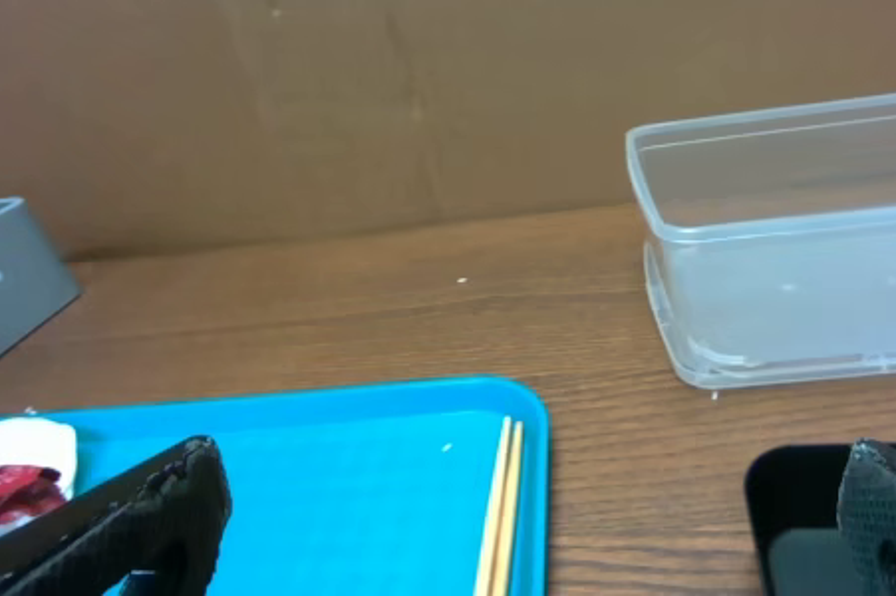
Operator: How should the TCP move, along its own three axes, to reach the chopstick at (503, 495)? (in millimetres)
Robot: left 14; down 178; forward 165
